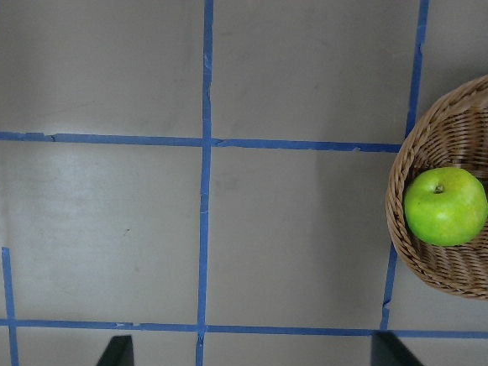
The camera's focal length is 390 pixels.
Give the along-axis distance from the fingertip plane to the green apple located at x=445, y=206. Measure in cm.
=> 24.3 cm.
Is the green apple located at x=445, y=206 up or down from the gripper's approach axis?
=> Up.
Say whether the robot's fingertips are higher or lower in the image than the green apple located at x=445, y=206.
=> Lower.
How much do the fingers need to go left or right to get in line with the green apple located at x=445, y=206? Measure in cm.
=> Right: 21.7 cm.
